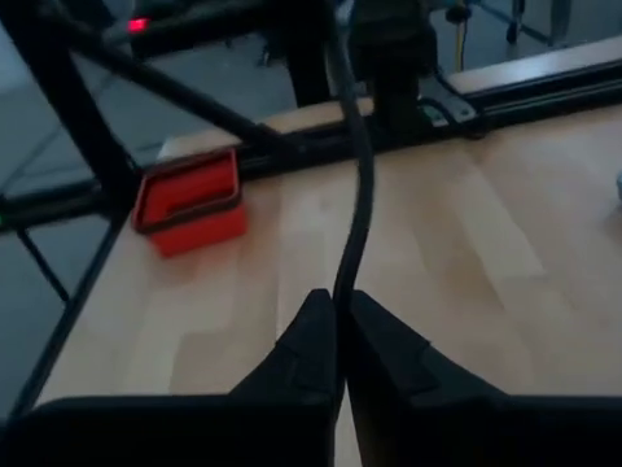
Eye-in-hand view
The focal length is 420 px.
What's the depth of the point at (539, 392) in this frame?
=> 26 cm.
If I drew a straight line from the point at (539, 392) to the point at (244, 99), how long would it be?
=> 305 cm.
Depth check: is the point at (261, 78) in front of the point at (113, 244) from the camera's point of view? (yes/no)
=> No.
What distance separates the point at (101, 231) from the camera?
=> 52 cm.
At what distance from the camera does the point at (244, 99) appear?
=> 305 cm.
Say which is more distant from the camera: the point at (369, 46) or the point at (105, 376).
=> The point at (369, 46).
Distance from the point at (113, 244) to the point at (101, 231)?
=> 4 cm.
How far would I have to move to get from the point at (105, 376) to the point at (261, 78) in a straight line?
=> 327 cm.
